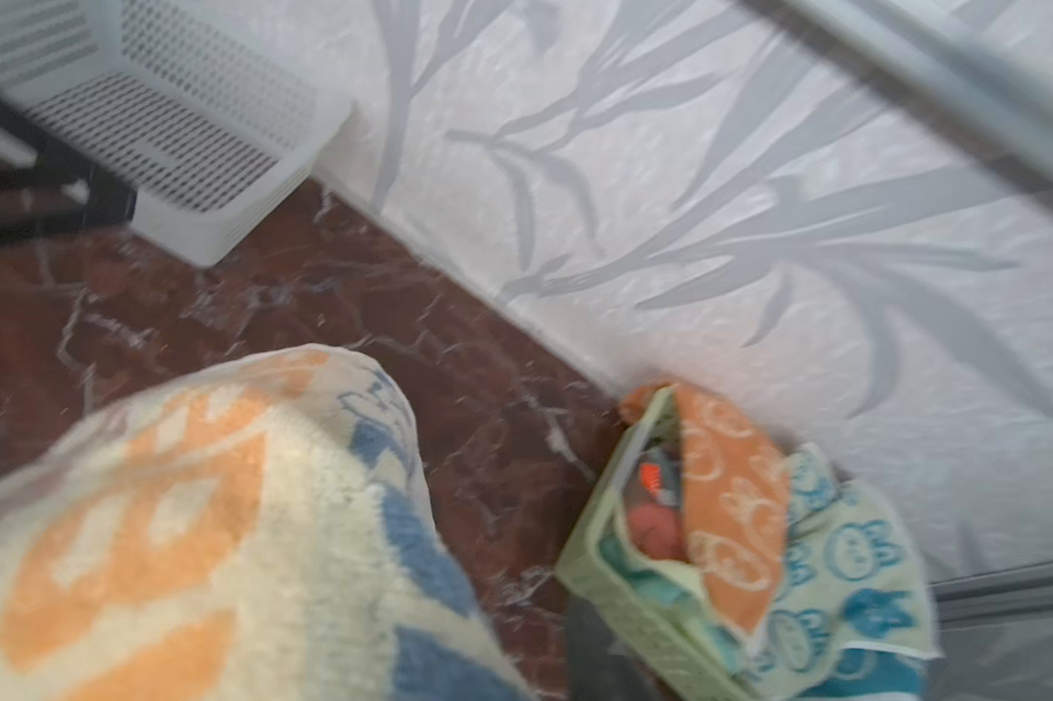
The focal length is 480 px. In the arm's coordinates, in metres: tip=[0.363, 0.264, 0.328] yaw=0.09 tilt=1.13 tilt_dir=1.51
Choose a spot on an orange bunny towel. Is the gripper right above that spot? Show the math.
Orange bunny towel: at (737, 482)
Going straight down, the gripper lands at: (452, 620)
Error right in the picture ≈ 0.339 m
Error up in the picture ≈ 0.149 m
Picture right, in the arm's axes = (cos(yaw), sin(yaw)) = (cos(0.09), sin(0.09)) = (0.996, 0.090)
Picture up, in the arm's axes = (-sin(yaw), cos(yaw)) = (-0.090, 0.996)
Move = error right · picture right + error up · picture up = 0.339 · (0.996, 0.090) + 0.149 · (-0.090, 0.996) = (0.324, 0.179) m
New position = tip + move = (0.363, 0.264) + (0.324, 0.179) = (0.687, 0.443) m
Distance to move = √(0.324² + 0.179²) = 0.370 m
Lined up (within 0.02 m)? 0.370 ≥ 0.02, so no
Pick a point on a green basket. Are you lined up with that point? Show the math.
Green basket: at (671, 654)
Going straight down, the gripper lands at: (452, 620)
Error right in the picture ≈ 0.271 m
Error up in the picture ≈ 0.028 m (as if seen from straight overhead; perspective puts the point's pixel below the landing spot)
Picture right, in the arm's axes = (cos(yaw), sin(yaw)) = (cos(0.09), sin(0.09)) = (0.996, 0.090)
Picture up, in the arm's axes = (-sin(yaw), cos(yaw)) = (-0.090, 0.996)
Move = error right · picture right + error up · picture up = 0.271 · (0.996, 0.090) + 0.028 · (-0.090, 0.996) = (0.267, 0.052) m
New position = tip + move = (0.363, 0.264) + (0.267, 0.052) = (0.630, 0.316) m
Distance to move = √(0.267² + 0.052²) = 0.272 m
Lined up (within 0.02 m)? 0.272 ≥ 0.02, so no
